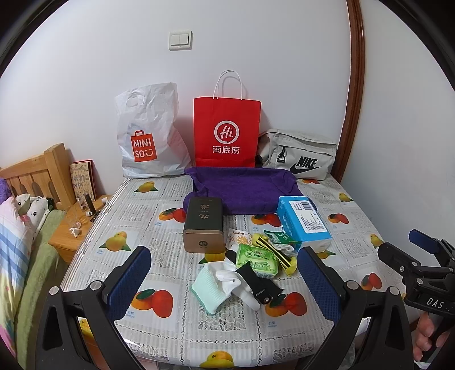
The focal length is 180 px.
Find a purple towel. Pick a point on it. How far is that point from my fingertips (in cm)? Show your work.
Where the fingertips would meet: at (224, 243), depth ~ 13.1 cm
Purple towel: at (244, 189), depth ~ 56.8 cm
Ahead = object depth - fingertip depth = 56.8 - 13.1 = 43.7 cm
Right of the fingertips ~ 6.5 cm
Down from the fingertips ~ -6.3 cm
Straight-line distance = sqrt(ahead**2 + right**2 + down**2) = sqrt(43.7**2 + 6.5**2 + (-6.3)**2) = 44.6 cm
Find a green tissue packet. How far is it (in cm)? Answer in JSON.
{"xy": [257, 257], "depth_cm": 29.1}
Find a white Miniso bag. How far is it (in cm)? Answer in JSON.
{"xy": [150, 133], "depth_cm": 47.7}
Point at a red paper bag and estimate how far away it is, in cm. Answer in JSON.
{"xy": [225, 131], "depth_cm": 57.4}
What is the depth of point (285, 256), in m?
0.293
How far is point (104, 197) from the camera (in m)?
0.767
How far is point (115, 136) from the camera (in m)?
0.644
